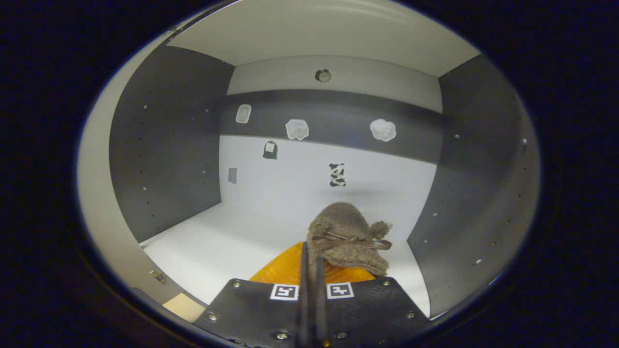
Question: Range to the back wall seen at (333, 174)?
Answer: 30.0cm

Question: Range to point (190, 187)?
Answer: 27.4cm

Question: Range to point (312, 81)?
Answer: 25.7cm

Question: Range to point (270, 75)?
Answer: 26.9cm

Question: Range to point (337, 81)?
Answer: 24.6cm

